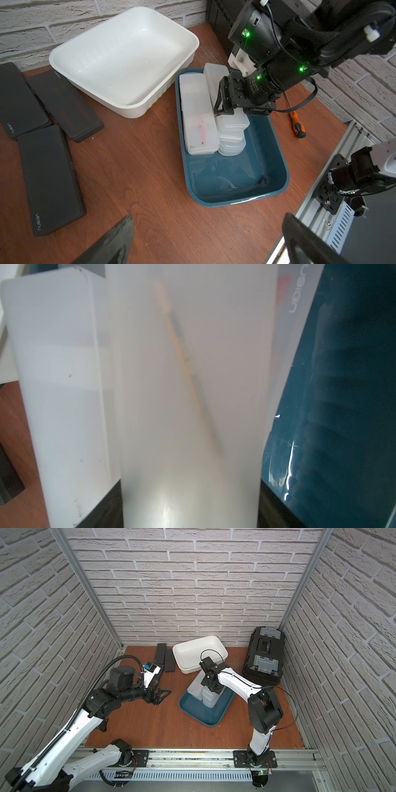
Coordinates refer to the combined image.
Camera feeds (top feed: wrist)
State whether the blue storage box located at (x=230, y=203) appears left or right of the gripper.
Right.
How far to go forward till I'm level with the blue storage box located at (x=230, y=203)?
15.8 cm.
